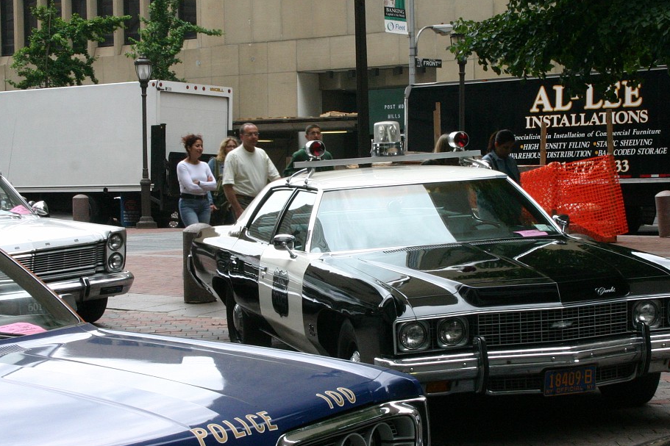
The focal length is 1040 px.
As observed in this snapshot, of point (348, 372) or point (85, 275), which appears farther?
point (85, 275)

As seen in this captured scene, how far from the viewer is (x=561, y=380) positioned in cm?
575

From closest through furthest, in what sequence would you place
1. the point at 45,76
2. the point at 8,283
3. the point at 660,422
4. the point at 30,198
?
the point at 8,283 → the point at 660,422 → the point at 30,198 → the point at 45,76

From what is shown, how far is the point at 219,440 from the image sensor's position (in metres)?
2.85

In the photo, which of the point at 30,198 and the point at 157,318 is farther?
the point at 30,198

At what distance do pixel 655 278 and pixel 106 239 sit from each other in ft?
20.1

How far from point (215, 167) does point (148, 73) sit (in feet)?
29.5

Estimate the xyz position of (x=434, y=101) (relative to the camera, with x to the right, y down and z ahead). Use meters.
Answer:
(2.24, -2.73, 23.49)

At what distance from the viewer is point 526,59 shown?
34.0 ft

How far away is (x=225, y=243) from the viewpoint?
8536 millimetres

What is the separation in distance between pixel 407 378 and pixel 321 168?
186 inches

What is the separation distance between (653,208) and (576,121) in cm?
235

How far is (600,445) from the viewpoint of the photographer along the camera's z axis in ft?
19.4

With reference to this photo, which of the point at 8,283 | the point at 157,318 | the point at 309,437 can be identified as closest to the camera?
the point at 309,437

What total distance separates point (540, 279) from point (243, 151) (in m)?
7.15

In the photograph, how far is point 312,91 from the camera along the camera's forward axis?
39.3 meters

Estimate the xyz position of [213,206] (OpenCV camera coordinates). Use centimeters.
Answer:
(-163, -23, 1406)

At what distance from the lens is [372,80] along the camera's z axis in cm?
3807

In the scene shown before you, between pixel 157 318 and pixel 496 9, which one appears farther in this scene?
pixel 496 9

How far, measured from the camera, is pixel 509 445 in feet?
19.8

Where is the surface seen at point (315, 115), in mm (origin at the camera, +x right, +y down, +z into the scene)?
(-730, -3963, 38619)

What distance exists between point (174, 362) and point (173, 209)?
2451cm

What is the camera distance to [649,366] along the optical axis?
600 cm
